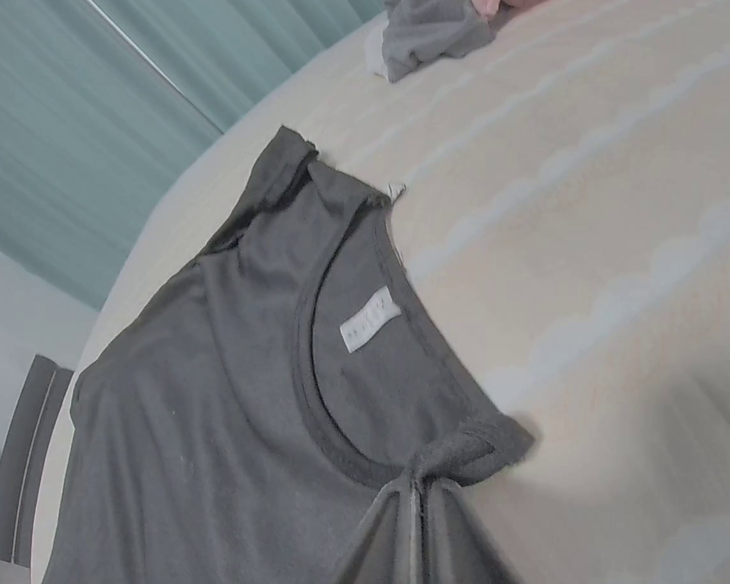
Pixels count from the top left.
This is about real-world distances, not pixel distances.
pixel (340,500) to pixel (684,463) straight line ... 0.118 m.
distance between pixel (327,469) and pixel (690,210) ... 0.183 m.
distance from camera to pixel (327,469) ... 0.127 m.
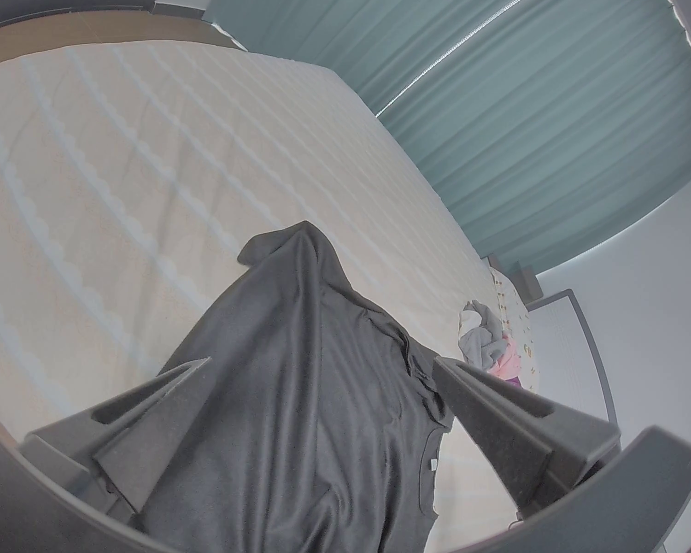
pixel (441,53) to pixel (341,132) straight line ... 1.035 m.
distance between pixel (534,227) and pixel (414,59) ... 1.366 m.
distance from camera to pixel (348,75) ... 1.166 m.
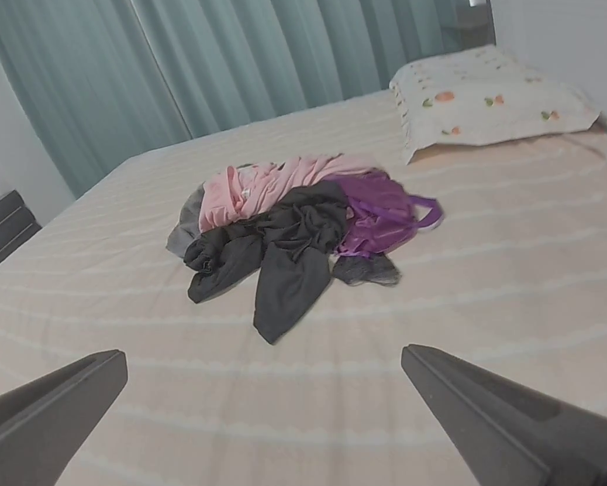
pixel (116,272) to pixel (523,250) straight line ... 0.759 m.
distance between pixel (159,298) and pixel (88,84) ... 2.052 m.
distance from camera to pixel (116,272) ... 0.609 m.
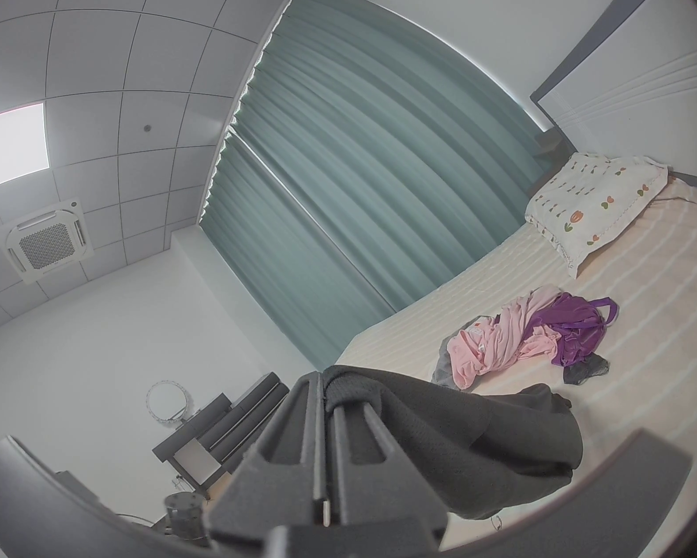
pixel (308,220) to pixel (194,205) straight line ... 1.888 m.
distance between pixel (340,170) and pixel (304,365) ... 2.450 m.
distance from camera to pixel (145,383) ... 1.905 m.
